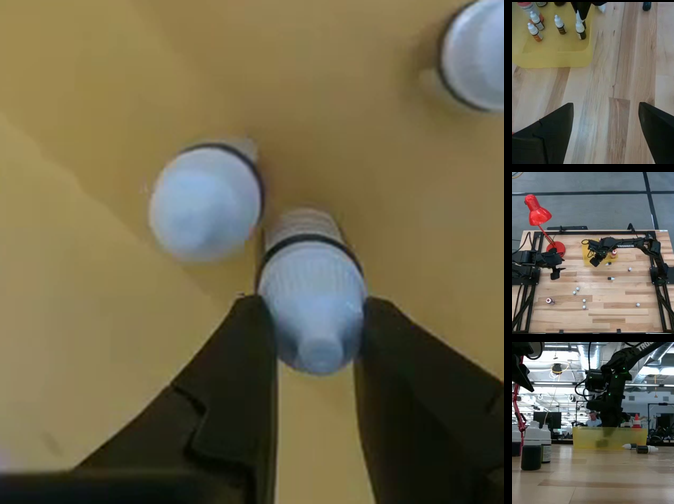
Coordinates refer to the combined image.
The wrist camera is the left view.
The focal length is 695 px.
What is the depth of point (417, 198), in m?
0.141
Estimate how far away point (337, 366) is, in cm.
9.4
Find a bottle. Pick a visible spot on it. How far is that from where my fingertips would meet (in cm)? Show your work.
Where the fingertips would meet: pixel (313, 325), depth ≈ 10.9 cm
Bottle: pixel (207, 202), depth ≈ 10.1 cm
Ahead = object depth - fingertip depth = 10.1 - 10.9 = -0.8 cm
Right of the fingertips ≈ -1.6 cm
Down from the fingertips ≈ -1.9 cm
Straight-line distance = √(ahead² + right² + down²) = √((-0.8)² + (-1.6)² + (-1.9)²) = 2.6 cm
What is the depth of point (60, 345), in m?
0.153
